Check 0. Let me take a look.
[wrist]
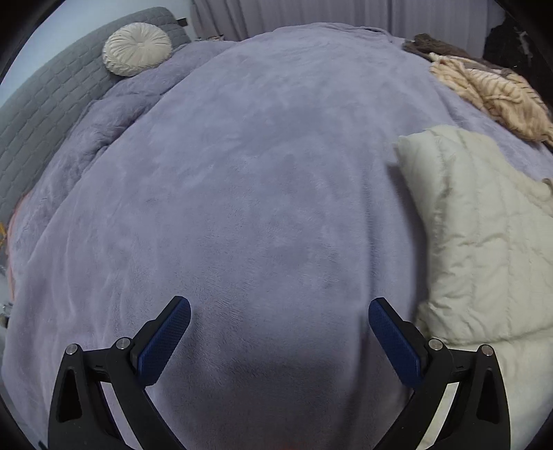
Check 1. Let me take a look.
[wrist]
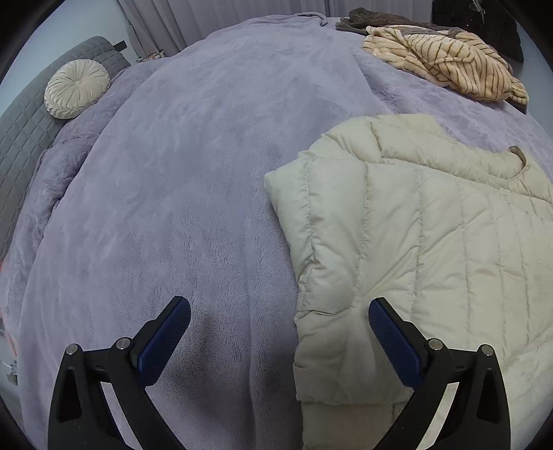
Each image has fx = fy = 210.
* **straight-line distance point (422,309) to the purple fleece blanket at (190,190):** 8.1 inches
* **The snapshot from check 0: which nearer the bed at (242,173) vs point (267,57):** the bed at (242,173)
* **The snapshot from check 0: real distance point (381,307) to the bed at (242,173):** 6.1 inches
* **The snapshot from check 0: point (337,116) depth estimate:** 8.1 inches
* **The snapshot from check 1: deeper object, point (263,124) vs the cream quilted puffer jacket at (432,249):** point (263,124)
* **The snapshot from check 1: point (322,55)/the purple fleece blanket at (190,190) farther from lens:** point (322,55)
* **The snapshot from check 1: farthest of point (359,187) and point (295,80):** point (295,80)
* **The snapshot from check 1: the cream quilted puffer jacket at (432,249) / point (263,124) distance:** 7.8 inches
